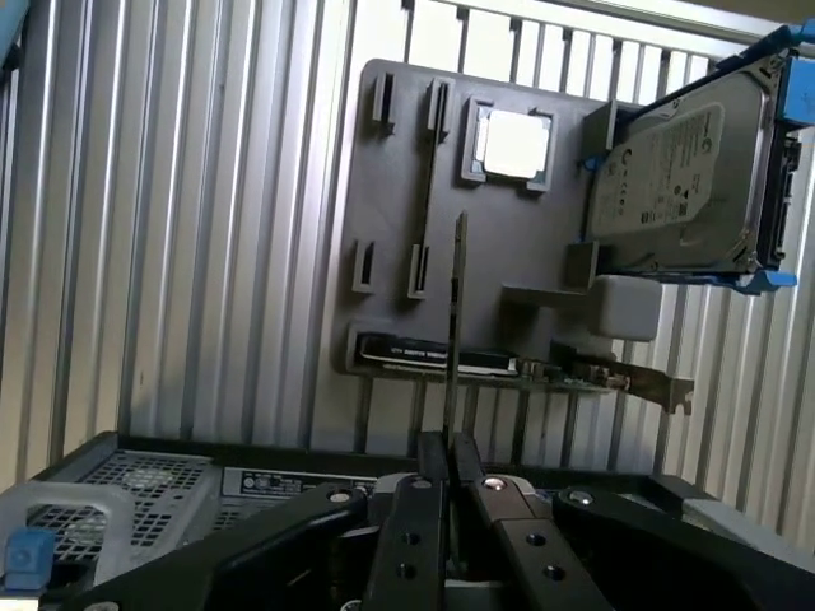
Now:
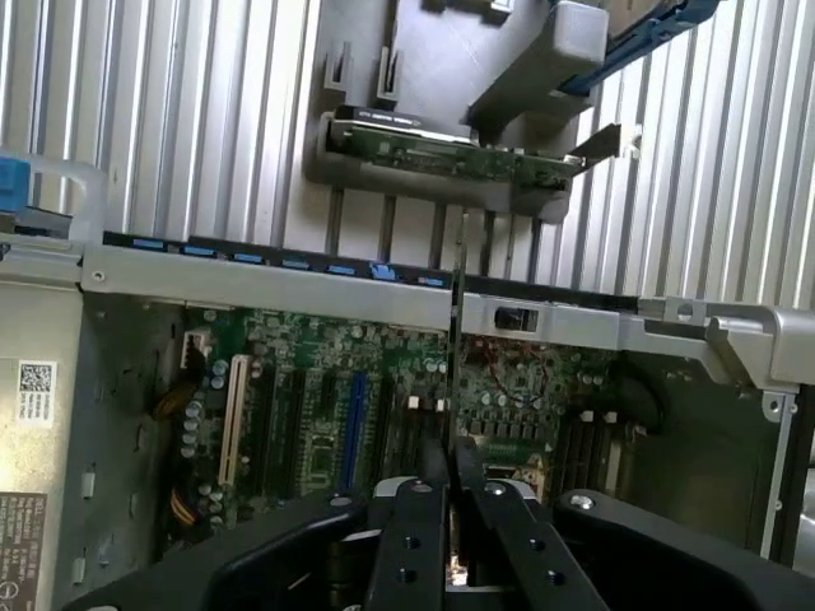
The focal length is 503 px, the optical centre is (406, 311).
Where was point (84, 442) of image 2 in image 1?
out of view
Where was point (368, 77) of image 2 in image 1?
[397, 268]
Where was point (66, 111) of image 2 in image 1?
[93, 316]
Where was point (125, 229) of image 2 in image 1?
[152, 430]
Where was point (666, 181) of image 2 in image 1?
[711, 343]
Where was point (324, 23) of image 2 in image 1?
[352, 212]
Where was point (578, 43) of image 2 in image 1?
[629, 329]
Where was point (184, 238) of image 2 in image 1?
[210, 435]
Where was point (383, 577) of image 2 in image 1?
on the gripper
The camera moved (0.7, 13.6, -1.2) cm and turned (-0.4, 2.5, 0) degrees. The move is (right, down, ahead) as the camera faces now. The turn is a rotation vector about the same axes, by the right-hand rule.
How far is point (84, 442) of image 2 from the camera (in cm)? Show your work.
In image 1: out of view, so can't triangulate
Depth by eye ≈ 21.4 cm
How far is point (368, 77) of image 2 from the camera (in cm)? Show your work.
In image 1: (397, 268)
Lens distortion: small
With the camera's turn undone = (397, 268) rotated by (0.4, -2.5, 0) degrees = (375, 264)
Shift in y = 264 - 77 = 187 px
Pixels from centre = 264 - 311 = -47 px
Depth = (focal length * move down - pixels from centre * move ahead) / shift = (503 * 13.6 - (-47) * (-1.2)) / 187 = (6840.8 - 56.4) / 187 = 6784.4 / 187 = 36.3 cm
